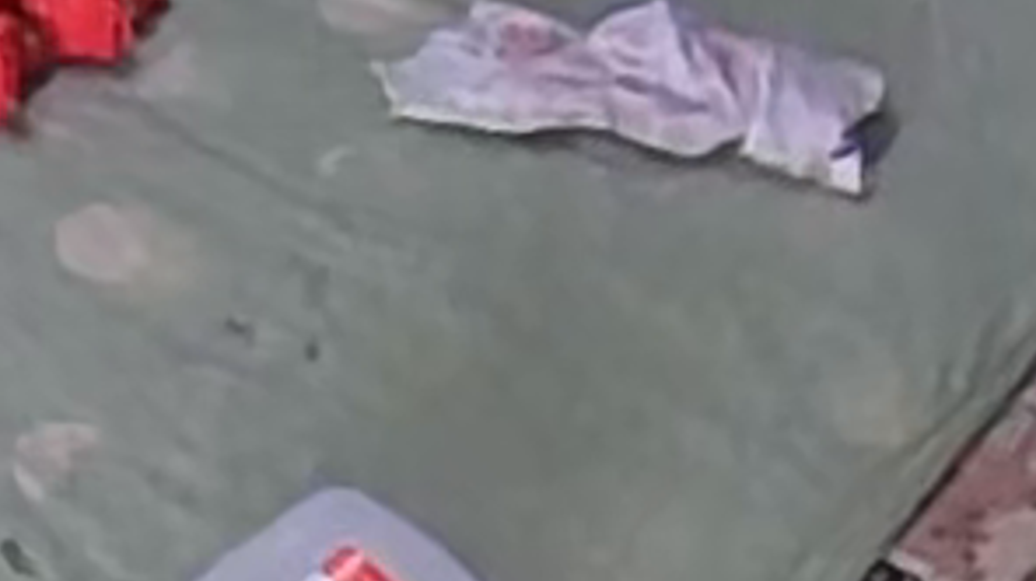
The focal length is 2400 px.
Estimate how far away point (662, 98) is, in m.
0.426
